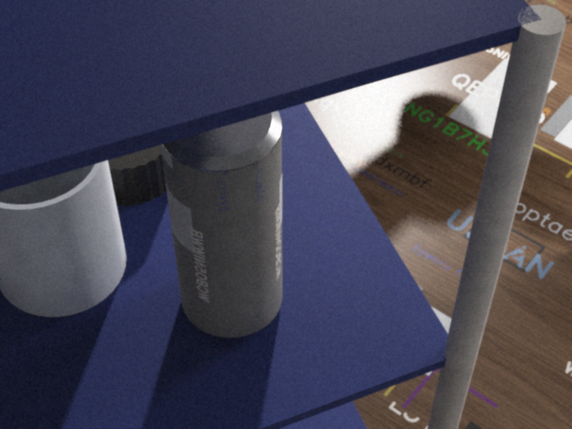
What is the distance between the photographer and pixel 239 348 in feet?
1.699

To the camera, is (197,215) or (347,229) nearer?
(197,215)

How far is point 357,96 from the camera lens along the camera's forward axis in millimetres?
959

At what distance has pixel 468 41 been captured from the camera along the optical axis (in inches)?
13.58

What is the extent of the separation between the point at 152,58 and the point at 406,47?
85mm

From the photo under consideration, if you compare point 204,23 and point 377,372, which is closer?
point 204,23

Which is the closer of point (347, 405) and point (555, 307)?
point (347, 405)

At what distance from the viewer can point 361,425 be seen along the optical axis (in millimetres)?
729

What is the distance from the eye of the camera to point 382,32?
0.347 meters

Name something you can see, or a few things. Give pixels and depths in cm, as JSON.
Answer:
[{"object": "can", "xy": [228, 224], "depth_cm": 44.8}]

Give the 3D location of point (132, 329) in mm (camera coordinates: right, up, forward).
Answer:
(-79, -59, 526)

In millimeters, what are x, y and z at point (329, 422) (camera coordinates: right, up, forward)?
(32, -150, 730)

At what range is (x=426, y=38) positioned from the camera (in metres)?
0.345

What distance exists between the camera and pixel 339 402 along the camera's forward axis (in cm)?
50.1

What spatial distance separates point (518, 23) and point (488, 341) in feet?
1.539

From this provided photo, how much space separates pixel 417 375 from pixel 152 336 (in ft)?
0.448

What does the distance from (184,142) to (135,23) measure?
0.275ft

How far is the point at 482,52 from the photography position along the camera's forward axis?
1.000 metres
